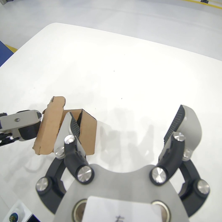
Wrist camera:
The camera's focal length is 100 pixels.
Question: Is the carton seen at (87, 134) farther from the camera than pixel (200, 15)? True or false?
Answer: False.

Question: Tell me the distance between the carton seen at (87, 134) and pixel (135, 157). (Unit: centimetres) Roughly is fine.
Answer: 11 cm.

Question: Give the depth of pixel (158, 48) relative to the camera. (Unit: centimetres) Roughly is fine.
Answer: 33 cm.

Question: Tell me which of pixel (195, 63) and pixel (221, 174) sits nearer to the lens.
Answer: Pixel (221, 174).

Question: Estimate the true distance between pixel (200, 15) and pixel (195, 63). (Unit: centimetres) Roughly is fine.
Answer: 207 cm.

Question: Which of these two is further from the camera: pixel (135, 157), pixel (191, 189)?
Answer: Pixel (135, 157).

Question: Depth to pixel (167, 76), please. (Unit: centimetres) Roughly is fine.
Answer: 28 cm.

